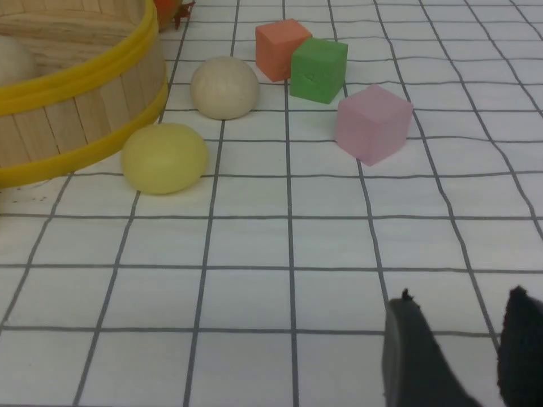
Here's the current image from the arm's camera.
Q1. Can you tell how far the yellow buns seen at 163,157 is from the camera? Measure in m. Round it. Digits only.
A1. 0.31

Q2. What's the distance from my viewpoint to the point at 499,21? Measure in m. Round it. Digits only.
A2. 0.49

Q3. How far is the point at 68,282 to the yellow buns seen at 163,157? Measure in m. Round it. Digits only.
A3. 0.09

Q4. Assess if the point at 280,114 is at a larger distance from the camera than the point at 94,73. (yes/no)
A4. yes

